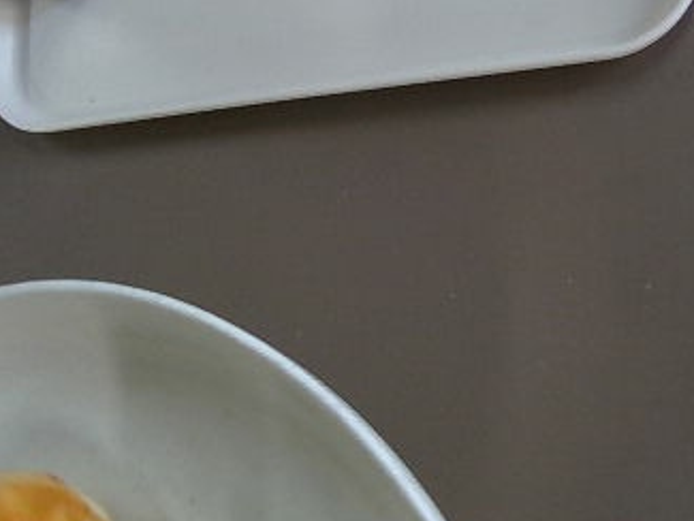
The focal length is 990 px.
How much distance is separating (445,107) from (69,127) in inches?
6.53

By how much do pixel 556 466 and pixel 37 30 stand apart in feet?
0.962

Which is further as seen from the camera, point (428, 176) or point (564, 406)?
point (428, 176)

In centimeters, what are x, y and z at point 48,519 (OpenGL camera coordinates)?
(-6.0, -5.2, -20.5)

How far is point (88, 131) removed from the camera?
431 millimetres

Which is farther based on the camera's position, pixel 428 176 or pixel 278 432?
pixel 428 176

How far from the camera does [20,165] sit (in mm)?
445

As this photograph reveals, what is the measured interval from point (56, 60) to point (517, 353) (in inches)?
9.56

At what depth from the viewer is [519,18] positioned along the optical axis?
348 millimetres

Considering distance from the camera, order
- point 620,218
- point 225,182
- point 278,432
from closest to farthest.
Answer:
point 278,432 → point 620,218 → point 225,182

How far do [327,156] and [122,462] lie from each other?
7.40 inches

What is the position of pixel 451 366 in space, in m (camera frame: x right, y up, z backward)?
(0.037, -0.038, -0.351)

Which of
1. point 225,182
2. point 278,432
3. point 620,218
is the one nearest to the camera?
point 278,432

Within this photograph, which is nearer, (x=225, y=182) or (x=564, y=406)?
(x=564, y=406)

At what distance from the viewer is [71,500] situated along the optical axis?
0.691 ft

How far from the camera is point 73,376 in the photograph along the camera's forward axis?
0.212m

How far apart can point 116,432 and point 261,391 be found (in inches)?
1.60

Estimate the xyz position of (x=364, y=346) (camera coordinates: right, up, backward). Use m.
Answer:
(0.006, -0.032, -0.366)

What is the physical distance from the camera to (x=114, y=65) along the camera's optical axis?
426mm

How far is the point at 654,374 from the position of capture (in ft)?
1.051

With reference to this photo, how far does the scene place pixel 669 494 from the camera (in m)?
0.316

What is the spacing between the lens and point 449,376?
0.351m

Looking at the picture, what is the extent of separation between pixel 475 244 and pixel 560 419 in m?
0.068
